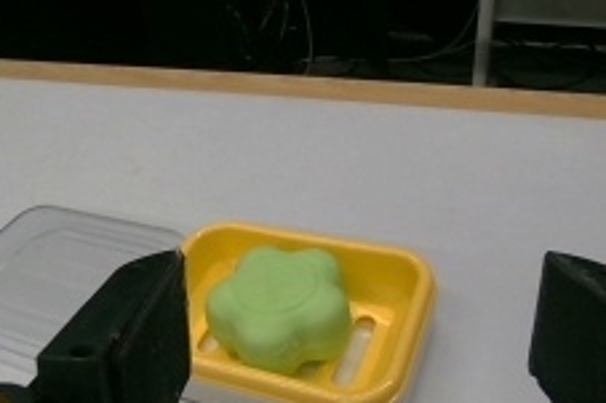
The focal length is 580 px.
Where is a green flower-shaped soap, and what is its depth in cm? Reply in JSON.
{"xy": [278, 316], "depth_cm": 24.2}
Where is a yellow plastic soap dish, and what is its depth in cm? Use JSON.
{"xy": [343, 401], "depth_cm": 22.0}
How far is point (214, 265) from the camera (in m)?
0.311
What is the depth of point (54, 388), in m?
0.067
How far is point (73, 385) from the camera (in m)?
0.066
